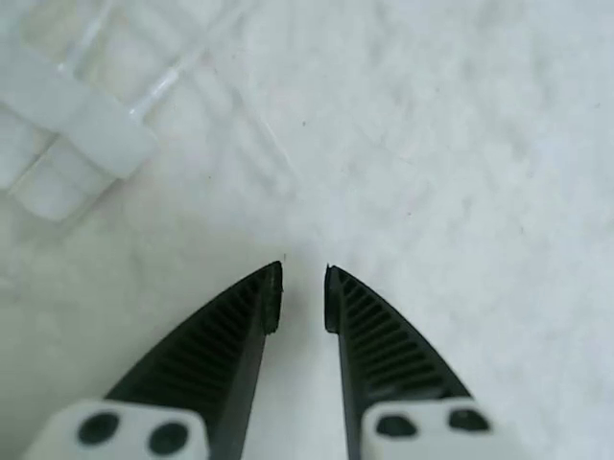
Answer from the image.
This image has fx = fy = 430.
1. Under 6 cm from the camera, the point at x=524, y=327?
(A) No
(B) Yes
A
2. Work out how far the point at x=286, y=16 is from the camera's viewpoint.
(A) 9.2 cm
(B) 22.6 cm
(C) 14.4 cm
C
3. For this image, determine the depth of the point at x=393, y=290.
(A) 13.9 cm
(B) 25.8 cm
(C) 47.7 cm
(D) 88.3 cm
A
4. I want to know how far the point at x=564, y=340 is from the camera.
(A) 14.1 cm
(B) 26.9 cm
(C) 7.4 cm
A
